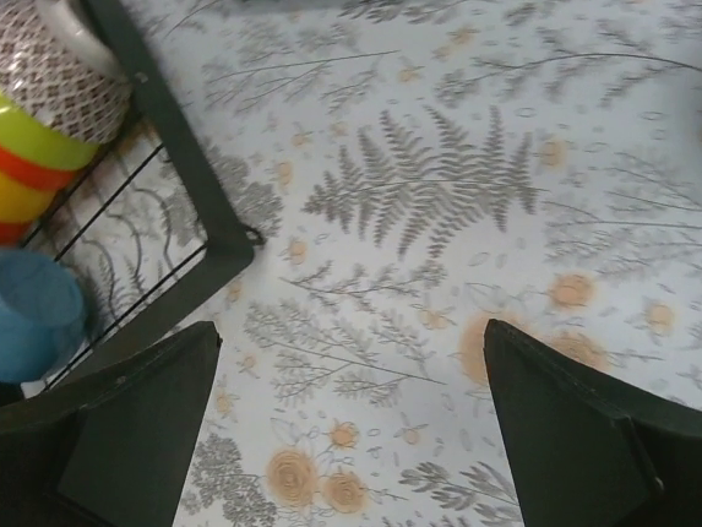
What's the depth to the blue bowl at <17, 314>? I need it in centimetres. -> about 34.2 cm
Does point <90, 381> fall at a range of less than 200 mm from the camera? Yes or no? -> yes
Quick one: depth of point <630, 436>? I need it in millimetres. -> about 70 mm
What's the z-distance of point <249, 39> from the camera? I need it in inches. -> about 14.8 in
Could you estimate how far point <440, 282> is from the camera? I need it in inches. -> about 11.9 in
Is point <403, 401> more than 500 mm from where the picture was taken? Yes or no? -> no
